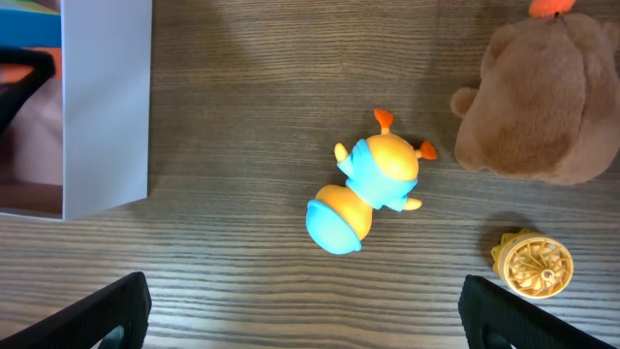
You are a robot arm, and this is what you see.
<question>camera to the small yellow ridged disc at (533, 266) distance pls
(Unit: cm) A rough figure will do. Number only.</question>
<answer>24</answer>
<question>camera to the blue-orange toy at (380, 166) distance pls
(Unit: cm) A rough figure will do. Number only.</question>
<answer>22</answer>
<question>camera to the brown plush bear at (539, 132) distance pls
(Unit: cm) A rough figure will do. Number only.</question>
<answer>18</answer>
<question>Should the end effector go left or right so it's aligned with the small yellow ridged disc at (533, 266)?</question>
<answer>right</answer>
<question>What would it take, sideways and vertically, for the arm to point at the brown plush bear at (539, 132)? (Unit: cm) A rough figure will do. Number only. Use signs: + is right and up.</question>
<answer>(13, 2)</answer>
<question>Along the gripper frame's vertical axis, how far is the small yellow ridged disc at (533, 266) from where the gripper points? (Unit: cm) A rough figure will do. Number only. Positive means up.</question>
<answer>-9</answer>
